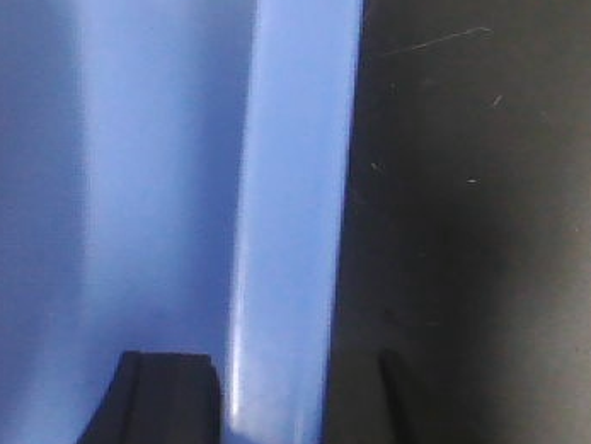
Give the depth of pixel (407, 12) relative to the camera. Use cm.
The camera is 34.8 centimetres from pixel (407, 12).

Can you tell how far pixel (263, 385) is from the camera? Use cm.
That's 10.0 centimetres.

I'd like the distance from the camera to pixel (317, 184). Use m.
It's roughly 0.105 metres from the lens.

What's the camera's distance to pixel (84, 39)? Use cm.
Estimated at 16.4 centimetres.

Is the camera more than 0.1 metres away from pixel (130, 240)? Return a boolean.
true

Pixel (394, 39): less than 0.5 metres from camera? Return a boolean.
true

